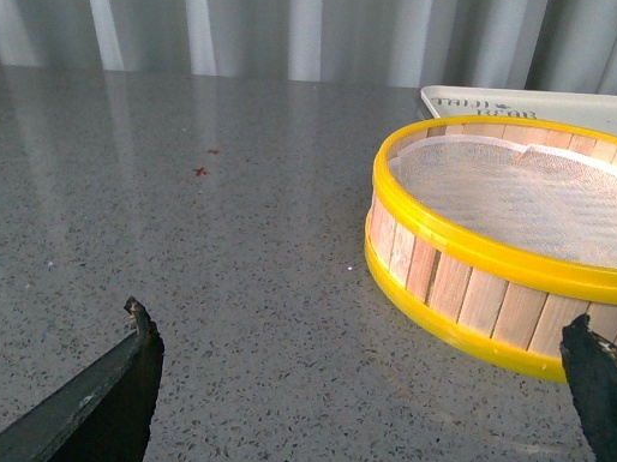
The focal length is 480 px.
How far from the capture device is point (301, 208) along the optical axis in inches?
14.94

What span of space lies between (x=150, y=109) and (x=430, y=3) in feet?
1.302

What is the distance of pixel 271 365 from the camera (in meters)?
0.238

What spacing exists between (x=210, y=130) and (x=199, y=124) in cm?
2.3

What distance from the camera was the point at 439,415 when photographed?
21.5 centimetres

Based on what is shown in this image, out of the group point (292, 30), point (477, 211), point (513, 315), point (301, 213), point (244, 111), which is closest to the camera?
point (513, 315)

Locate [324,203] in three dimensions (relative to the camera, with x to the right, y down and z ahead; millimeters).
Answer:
(13, -22, 387)

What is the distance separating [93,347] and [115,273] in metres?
0.064

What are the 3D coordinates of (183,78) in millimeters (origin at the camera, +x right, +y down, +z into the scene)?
(-184, -223, 708)

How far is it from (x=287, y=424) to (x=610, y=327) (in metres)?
0.153

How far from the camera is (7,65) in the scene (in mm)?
733

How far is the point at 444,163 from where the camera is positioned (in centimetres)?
37.8

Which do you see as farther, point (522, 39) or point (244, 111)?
point (522, 39)

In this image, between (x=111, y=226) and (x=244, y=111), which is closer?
(x=111, y=226)

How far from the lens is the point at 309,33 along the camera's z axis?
68.5 cm

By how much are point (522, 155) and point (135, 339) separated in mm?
376

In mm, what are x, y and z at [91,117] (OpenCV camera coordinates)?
(-245, -129, 545)

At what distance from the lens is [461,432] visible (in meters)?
0.208

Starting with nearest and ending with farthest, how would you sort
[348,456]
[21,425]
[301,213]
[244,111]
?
[21,425] < [348,456] < [301,213] < [244,111]

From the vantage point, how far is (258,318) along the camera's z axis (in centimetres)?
26.7

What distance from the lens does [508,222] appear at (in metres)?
0.315

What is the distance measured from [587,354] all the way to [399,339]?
17.1cm
